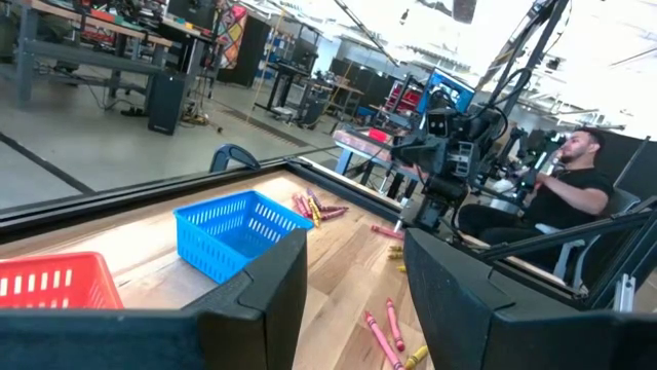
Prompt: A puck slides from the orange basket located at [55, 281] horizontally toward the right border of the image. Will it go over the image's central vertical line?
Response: yes

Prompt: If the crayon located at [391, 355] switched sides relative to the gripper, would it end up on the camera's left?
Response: yes

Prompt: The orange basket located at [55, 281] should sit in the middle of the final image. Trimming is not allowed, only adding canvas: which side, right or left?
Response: left

